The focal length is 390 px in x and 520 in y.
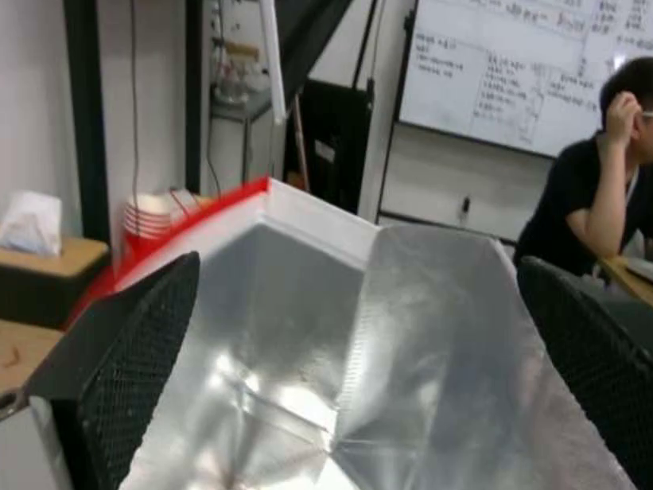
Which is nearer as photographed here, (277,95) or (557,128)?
(277,95)

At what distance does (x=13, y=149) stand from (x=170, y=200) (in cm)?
52.7

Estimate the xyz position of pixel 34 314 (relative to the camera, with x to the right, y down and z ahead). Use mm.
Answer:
(-450, 81, 591)

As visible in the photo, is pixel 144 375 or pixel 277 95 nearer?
pixel 144 375

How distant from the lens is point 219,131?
1642 mm

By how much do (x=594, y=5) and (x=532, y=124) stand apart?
50.5 centimetres

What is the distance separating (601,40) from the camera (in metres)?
2.003

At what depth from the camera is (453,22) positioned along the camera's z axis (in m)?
2.006

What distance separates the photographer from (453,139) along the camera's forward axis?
227.9cm

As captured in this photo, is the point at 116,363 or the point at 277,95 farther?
the point at 277,95

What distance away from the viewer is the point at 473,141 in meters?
2.180

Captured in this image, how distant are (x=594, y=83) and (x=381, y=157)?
1.169m

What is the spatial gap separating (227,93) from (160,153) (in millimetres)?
542

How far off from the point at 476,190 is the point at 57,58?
216.6 centimetres

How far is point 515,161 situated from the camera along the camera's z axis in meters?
2.276

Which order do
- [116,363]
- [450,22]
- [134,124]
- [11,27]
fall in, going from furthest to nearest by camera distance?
[450,22] > [134,124] > [11,27] > [116,363]

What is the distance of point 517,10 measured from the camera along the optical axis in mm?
1979

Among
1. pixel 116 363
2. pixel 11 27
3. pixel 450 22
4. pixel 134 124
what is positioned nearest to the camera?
pixel 116 363

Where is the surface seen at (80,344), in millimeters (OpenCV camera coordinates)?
(-49, 15, 77)

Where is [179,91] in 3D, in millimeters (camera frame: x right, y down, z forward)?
(-486, -380, 1276)

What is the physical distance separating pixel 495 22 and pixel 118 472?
2309 mm

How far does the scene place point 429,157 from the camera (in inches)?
91.72

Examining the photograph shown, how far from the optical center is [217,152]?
5.484ft
